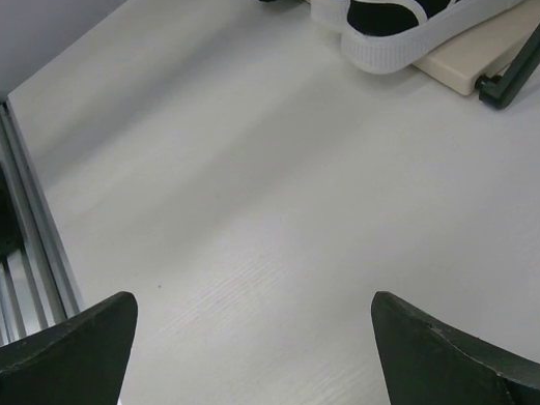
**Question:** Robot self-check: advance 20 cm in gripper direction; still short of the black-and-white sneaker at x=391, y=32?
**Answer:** Yep.

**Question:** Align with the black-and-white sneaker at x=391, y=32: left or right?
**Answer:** Right.

